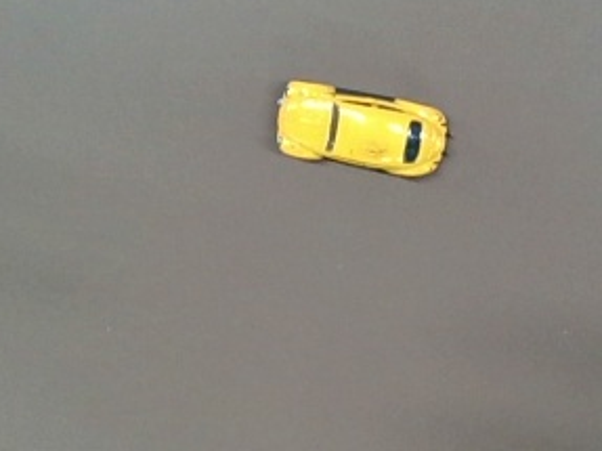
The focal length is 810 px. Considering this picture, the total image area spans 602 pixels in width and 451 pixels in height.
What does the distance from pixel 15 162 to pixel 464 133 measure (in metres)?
0.305

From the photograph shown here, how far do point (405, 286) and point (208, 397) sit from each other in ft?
0.536

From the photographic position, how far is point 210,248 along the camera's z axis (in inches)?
22.22

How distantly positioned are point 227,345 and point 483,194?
0.676ft

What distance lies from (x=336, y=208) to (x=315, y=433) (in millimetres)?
163

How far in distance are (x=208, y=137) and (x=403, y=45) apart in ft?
0.467

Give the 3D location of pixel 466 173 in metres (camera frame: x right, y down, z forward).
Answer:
(0.110, -0.034, 0.529)

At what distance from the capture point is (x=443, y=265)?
1.780 ft

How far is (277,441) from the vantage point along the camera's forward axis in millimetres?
583

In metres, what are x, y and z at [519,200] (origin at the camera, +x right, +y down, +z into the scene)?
(0.144, -0.017, 0.527)

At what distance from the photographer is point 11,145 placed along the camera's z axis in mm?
572

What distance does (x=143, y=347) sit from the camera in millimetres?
584

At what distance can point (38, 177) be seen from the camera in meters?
0.573

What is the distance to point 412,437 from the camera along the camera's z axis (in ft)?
1.860

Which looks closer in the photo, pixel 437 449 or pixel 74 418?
pixel 437 449

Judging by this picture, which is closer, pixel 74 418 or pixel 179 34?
pixel 179 34

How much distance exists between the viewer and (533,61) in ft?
1.674

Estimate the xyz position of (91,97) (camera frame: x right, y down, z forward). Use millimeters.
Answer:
(-138, -85, 558)

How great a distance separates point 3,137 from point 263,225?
0.612ft

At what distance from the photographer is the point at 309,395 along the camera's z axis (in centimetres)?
57.3
